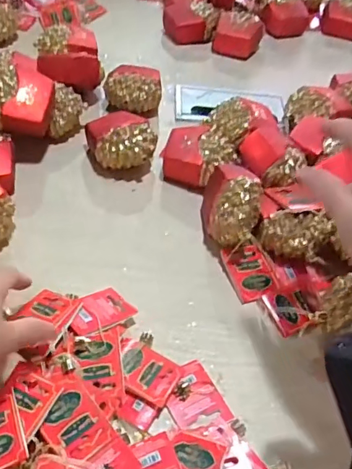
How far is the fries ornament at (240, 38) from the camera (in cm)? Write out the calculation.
Edge pixels: (246, 12), (230, 58)
True span ≈ 7.5 cm
Apparent span = √((246 − 230)² + (58 − 12)²) = 49 px
Focal length ≈ 470 px
Depth = focal length × true span ÷ apparent span = 470 × 7.5 ÷ 49 = 71.9 cm
